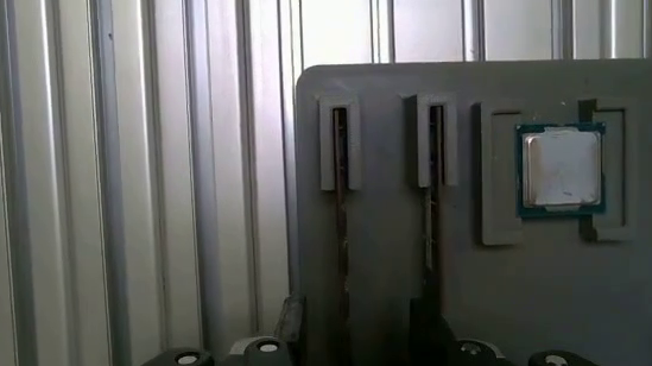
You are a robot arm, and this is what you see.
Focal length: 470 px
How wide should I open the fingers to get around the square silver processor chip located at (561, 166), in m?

roughly 0.032m

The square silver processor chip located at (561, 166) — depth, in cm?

18.4cm or so.

